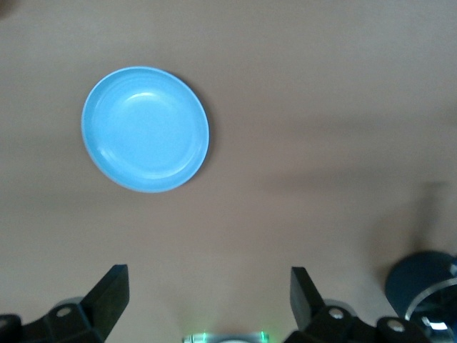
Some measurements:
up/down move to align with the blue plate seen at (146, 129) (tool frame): 9.6cm up
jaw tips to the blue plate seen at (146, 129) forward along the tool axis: 30.0cm
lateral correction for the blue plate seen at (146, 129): left
